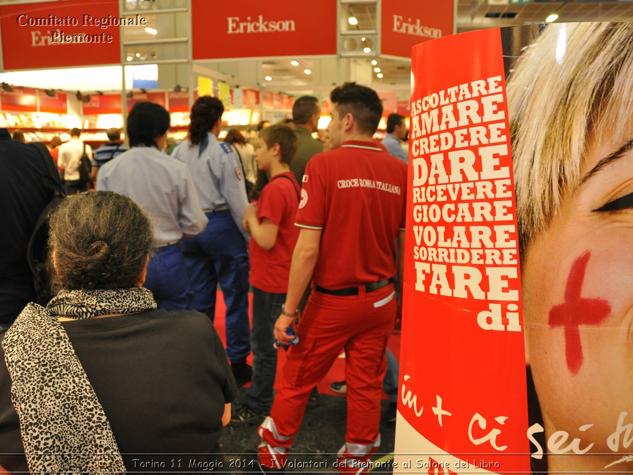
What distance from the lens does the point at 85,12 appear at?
203 inches

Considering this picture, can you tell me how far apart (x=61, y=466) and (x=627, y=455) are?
46.7 inches

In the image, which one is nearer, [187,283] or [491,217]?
[491,217]

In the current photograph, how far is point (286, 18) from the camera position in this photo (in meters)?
4.81

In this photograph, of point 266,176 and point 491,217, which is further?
point 266,176

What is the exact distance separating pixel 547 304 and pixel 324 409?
216 centimetres

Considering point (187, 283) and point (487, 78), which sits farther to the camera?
point (187, 283)

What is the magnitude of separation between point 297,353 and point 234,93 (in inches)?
281

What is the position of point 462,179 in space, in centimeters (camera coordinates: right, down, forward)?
(33, -13, 123)

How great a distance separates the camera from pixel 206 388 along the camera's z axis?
1.22m

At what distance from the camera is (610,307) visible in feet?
3.74

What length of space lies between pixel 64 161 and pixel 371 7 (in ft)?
19.1

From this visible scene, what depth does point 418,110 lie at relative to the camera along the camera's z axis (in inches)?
54.0

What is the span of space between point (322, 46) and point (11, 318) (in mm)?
3539

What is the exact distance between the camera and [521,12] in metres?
11.6

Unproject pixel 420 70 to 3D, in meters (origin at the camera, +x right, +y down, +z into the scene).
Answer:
(0.26, -0.42, 1.36)

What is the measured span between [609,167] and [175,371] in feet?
3.34

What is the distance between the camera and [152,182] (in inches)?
102

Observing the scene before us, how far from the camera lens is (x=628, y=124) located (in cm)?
110

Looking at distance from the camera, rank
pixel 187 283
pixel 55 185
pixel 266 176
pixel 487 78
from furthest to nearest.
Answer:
pixel 266 176, pixel 187 283, pixel 55 185, pixel 487 78

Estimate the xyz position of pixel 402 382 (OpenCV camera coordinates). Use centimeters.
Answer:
(24, 40, 149)

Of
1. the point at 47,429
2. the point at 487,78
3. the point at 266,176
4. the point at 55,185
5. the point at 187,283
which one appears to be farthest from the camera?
the point at 266,176

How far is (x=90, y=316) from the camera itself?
1.14 metres
